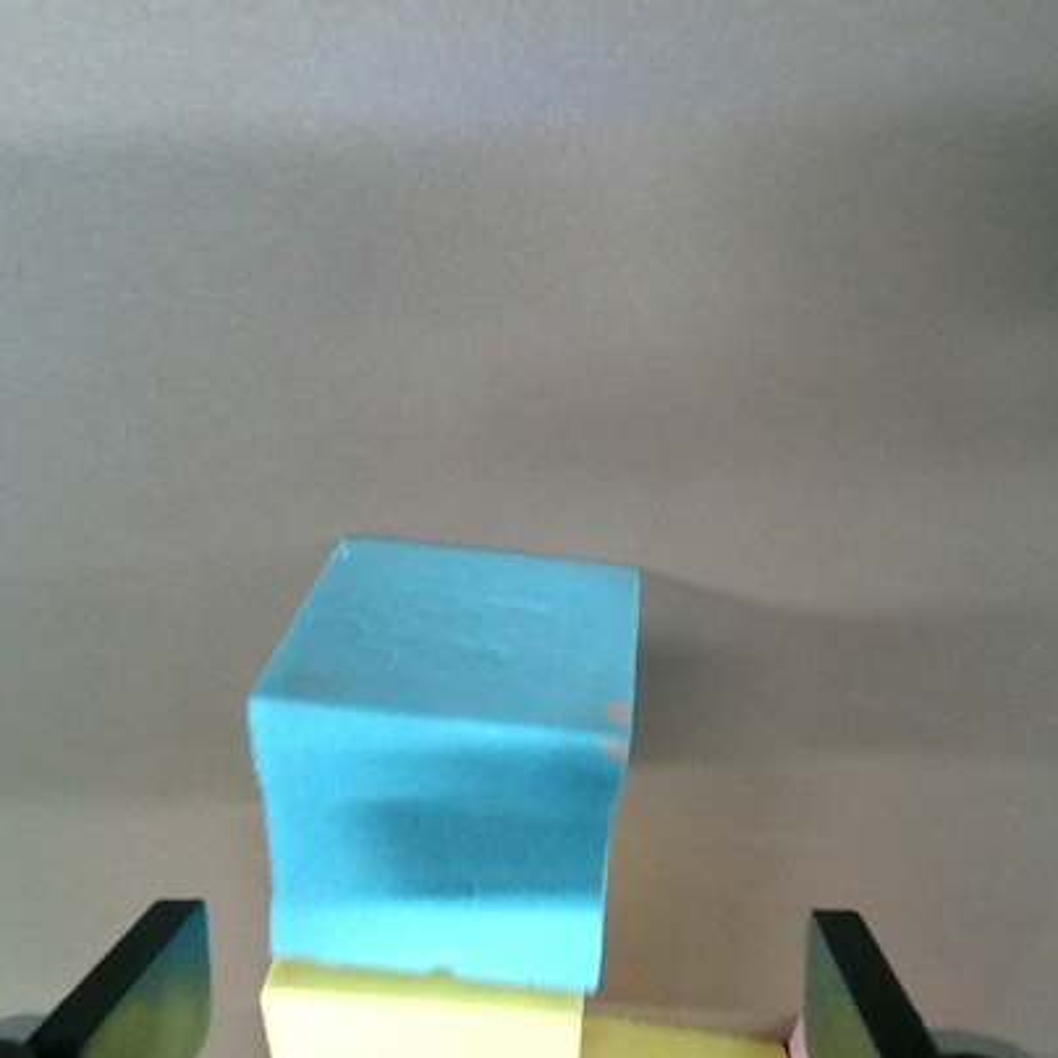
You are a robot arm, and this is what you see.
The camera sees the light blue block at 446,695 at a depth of 16.6 centimetres.
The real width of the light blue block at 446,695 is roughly 5.9 centimetres.
